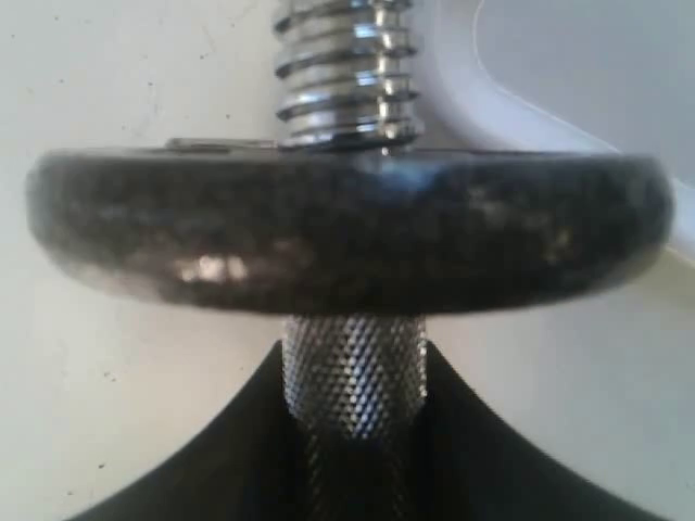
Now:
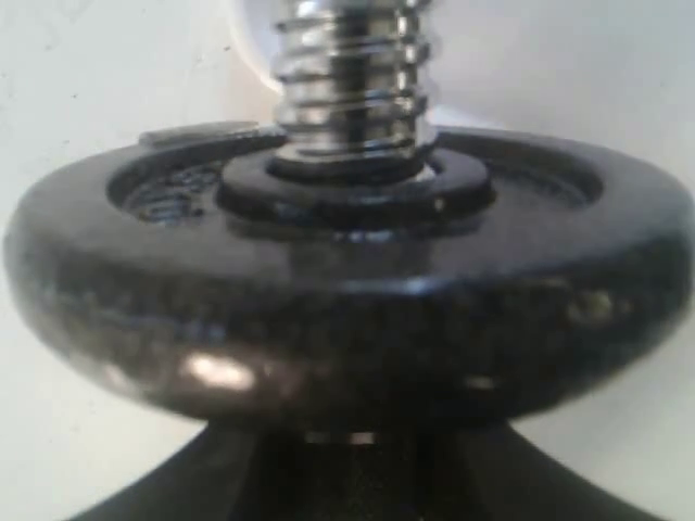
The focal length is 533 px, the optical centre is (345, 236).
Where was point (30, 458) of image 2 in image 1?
hidden
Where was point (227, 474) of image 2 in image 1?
on the gripper
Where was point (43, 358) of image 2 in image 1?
[178, 384]
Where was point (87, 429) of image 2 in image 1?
hidden
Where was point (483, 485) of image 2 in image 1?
on the gripper
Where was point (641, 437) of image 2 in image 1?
out of view
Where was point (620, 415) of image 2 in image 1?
out of view
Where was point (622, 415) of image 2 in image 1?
out of view
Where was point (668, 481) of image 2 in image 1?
out of view
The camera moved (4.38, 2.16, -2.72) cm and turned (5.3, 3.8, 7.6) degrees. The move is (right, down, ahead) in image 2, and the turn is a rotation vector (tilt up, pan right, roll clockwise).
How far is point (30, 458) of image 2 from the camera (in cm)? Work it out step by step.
Match in image 1: hidden, so can't triangulate
Depth ≈ 16.2 cm
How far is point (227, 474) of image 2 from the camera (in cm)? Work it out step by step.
Match in image 1: it moves with the camera, so can't triangulate
Depth ≈ 6.7 cm
